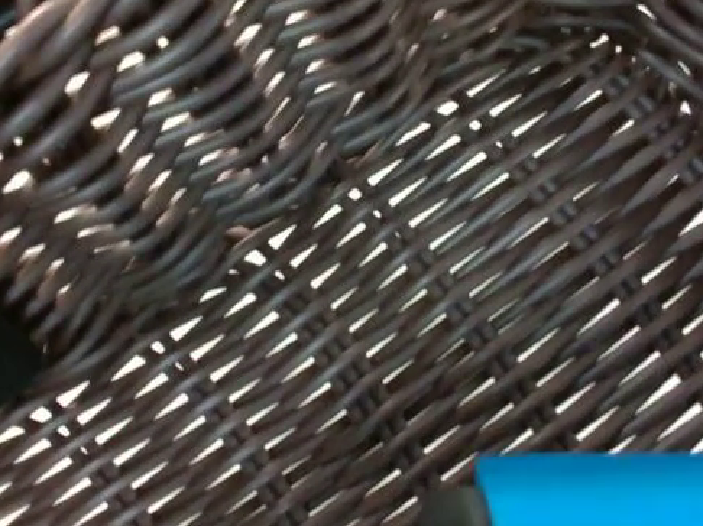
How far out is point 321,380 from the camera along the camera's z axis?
168mm

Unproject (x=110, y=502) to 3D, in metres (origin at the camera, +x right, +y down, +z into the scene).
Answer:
(-0.046, 0.046, 0.166)

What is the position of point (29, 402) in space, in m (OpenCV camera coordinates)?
(-0.062, 0.027, 0.168)

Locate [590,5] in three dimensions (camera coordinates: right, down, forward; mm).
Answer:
(44, -48, 167)

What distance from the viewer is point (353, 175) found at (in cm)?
17.4

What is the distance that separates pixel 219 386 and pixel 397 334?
36mm

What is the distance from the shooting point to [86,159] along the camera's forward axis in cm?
13.7

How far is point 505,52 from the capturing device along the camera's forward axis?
176 mm

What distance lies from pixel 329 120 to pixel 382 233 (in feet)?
0.08

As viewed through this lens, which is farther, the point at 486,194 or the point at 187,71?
the point at 486,194

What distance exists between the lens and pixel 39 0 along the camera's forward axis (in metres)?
0.12

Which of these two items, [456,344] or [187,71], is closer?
[187,71]

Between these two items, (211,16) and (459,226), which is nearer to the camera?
(211,16)

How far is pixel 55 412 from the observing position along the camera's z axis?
0.17 metres

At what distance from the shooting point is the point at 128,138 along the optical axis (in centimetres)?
13.9

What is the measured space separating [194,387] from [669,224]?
0.10 m

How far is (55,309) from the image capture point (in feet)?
0.51

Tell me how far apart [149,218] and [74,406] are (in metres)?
0.04

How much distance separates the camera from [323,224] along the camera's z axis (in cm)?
17.3

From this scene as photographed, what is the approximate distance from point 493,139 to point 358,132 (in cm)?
2.7

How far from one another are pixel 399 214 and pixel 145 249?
0.161 feet
